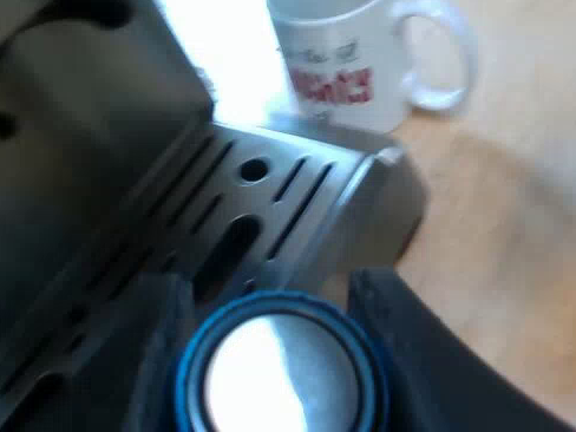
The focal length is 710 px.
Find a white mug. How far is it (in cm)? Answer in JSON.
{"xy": [364, 54], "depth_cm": 40.8}
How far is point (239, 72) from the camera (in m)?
0.55
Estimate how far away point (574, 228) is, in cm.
36.7
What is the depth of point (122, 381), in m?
0.08
